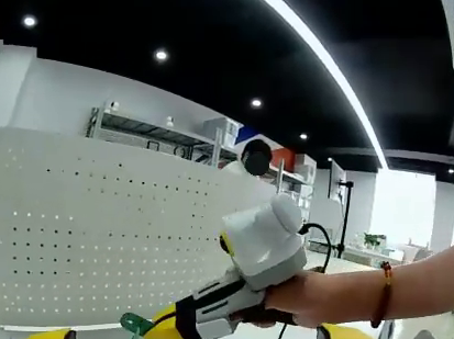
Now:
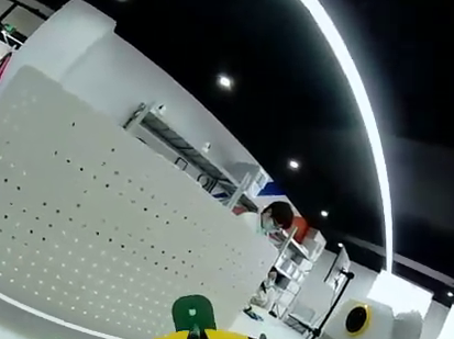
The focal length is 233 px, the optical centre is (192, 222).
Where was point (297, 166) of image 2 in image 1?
[260, 103]
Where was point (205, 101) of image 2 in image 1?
[150, 80]
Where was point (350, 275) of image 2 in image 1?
[349, 184]
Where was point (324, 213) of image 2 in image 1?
[303, 136]
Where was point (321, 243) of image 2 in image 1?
[312, 164]
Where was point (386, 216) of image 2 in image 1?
[362, 119]
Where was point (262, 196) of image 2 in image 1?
[239, 144]
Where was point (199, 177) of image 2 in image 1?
[175, 150]
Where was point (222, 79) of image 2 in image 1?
[158, 54]
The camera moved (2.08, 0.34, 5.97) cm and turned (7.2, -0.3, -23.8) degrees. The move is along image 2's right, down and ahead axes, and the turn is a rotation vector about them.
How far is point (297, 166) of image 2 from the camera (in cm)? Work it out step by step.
Match in image 1: (260, 103)
Lens distortion: too large to triangulate
Depth by eye ≈ 358.7 cm
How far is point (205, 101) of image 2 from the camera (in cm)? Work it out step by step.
Match in image 1: (150, 80)
Lens distortion: too large to triangulate
Depth by eye ≈ 295.4 cm
